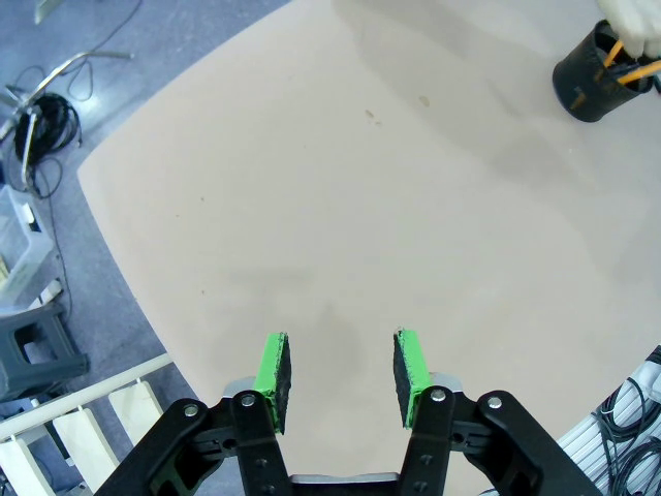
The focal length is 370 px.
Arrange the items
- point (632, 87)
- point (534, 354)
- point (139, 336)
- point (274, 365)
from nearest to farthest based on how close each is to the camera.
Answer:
point (274, 365) < point (632, 87) < point (534, 354) < point (139, 336)

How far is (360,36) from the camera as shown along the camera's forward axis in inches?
13.97

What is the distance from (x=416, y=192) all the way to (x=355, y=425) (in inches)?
9.58

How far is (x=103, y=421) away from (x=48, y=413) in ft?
2.173

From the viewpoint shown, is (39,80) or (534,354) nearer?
(534,354)

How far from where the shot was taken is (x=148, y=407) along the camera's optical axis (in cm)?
112.2

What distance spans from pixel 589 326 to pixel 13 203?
72.62 inches

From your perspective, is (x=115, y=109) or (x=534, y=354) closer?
(x=534, y=354)

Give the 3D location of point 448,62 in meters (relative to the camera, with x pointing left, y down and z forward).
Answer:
(-0.126, -0.202, 0.348)

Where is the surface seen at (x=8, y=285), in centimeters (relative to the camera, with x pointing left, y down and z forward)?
(142.8, 14.4, 121.9)

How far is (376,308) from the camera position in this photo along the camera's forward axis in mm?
357

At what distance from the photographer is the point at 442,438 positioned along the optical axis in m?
0.086

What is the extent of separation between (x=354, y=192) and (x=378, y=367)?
17.3cm

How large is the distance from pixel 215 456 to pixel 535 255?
35.1 centimetres

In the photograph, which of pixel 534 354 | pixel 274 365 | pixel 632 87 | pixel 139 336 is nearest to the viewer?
pixel 274 365

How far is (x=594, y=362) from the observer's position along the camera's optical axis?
1.107ft

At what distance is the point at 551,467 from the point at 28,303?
1931mm

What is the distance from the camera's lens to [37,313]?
3.890ft

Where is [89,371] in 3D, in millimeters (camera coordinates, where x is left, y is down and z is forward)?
(1013, 498, 1296)

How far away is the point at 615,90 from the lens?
0.833ft

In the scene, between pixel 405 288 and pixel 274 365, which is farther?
pixel 405 288

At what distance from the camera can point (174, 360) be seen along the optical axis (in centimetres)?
37.3

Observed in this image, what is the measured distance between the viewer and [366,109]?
35.5 centimetres
